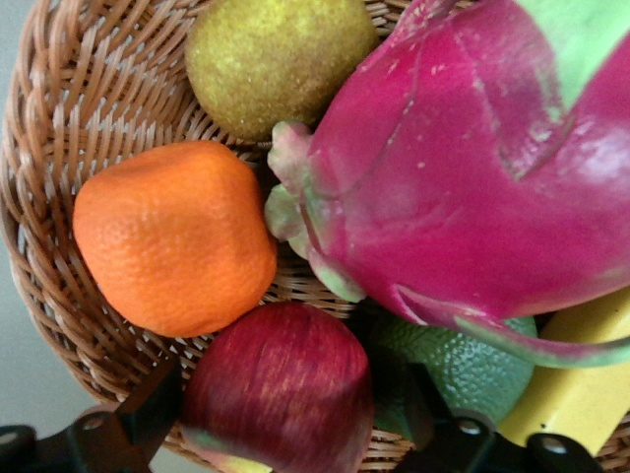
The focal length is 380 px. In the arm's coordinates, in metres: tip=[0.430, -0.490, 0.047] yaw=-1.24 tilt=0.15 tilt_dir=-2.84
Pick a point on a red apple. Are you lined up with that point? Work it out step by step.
Red apple: pixel (281, 389)
Where the gripper would land: (294, 385)
Offset right in the picture ≈ -0.001 m
Offset up in the picture ≈ 0.024 m
Picture right, in the arm's axes = (cos(yaw), sin(yaw)) = (cos(-1.24), sin(-1.24)) = (0.325, -0.946)
Picture up, in the arm's axes = (-sin(yaw), cos(yaw)) = (0.946, 0.325)
Move = offset right × picture right + offset up × picture up = -0.001 × (0.325, -0.946) + 0.024 × (0.946, 0.325) = (0.022, 0.009) m
Target = tip + move = (0.430, -0.490) + (0.022, 0.009) = (0.452, -0.481) m
Distance to move = √(0.022² + 0.009²) = 0.024 m
Lined up (within 0.02 m)? 0.024 ≥ 0.02, so no
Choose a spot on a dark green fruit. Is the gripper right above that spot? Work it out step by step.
Dark green fruit: pixel (462, 370)
Where the gripper would land: (294, 385)
Offset right in the picture ≈ 0.066 m
Offset up in the picture ≈ 0.016 m
Picture right, in the arm's axes = (cos(yaw), sin(yaw)) = (cos(-1.24), sin(-1.24)) = (0.325, -0.946)
Picture up, in the arm's axes = (-sin(yaw), cos(yaw)) = (0.946, 0.325)
Move = offset right × picture right + offset up × picture up = 0.066 × (0.325, -0.946) + 0.016 × (0.946, 0.325) = (0.037, -0.057) m
Target = tip + move = (0.430, -0.490) + (0.037, -0.057) = (0.467, -0.547) m
Distance to move = √(0.037² + (-0.057)²) = 0.068 m
Lined up (within 0.02 m)? 0.068 ≥ 0.02, so no
